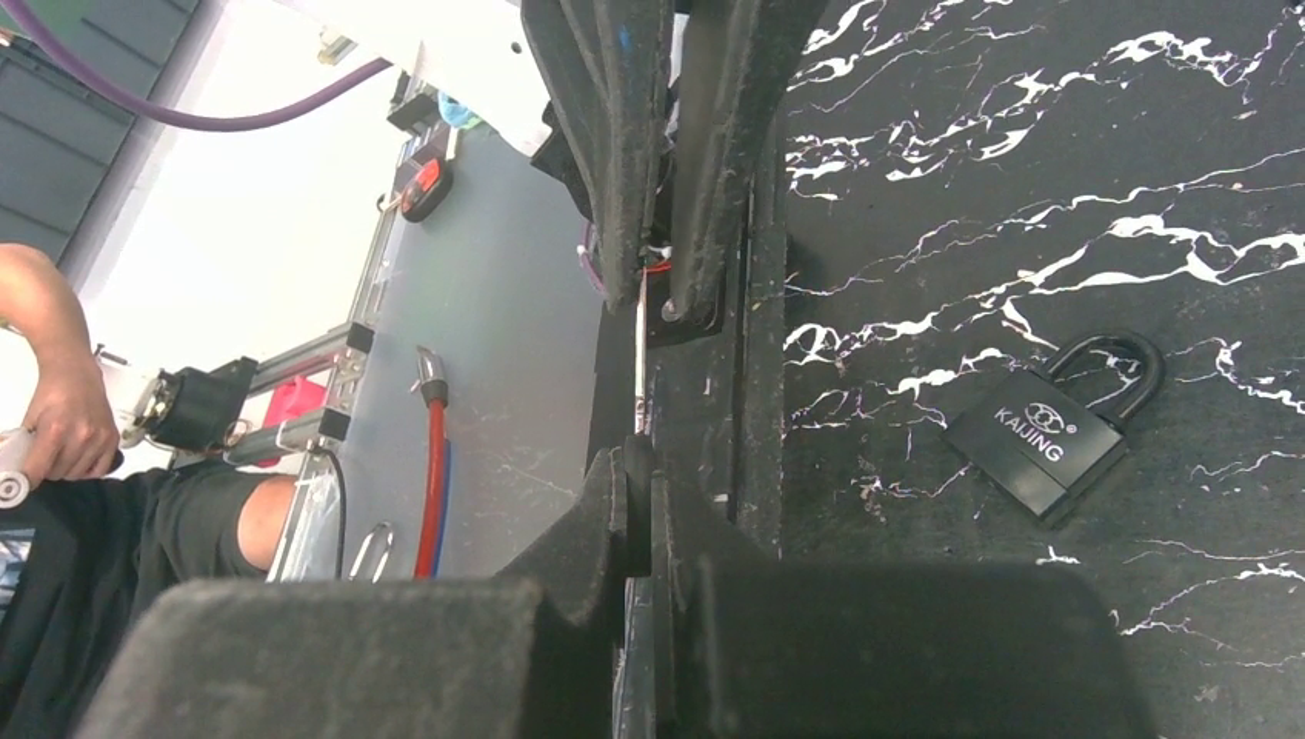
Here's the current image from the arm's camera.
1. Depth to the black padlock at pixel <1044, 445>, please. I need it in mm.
275
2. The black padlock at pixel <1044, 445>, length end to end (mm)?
92
